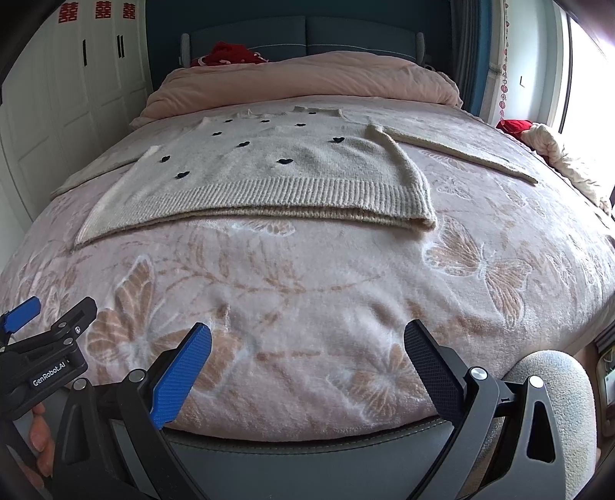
Between the surface at x=149, y=304 and the surface at x=482, y=204, the lens is nearest to the surface at x=149, y=304.
The scene depth at the surface at x=264, y=247 is 20.2 cm.
From the camera, the surface at x=384, y=75 is more distant than the surface at x=277, y=391 by 78.5 cm.
In camera coordinates, the surface at x=404, y=252 has a depth of 19.8 cm.
From the surface at x=149, y=304 to the surface at x=482, y=204 it is 40.0 cm.
Relative to the camera, the surface at x=371, y=352 sits at a depth of 13.7 cm.
